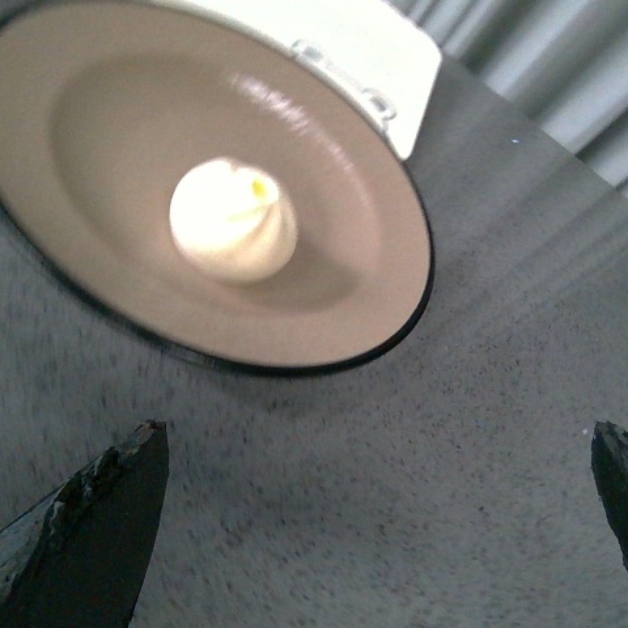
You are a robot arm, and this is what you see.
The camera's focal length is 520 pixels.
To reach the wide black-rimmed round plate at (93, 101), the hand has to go left.
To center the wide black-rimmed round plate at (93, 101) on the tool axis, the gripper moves 0.117 m left and 0.038 m up.
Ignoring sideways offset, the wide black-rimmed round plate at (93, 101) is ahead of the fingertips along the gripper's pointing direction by 0.182 m.
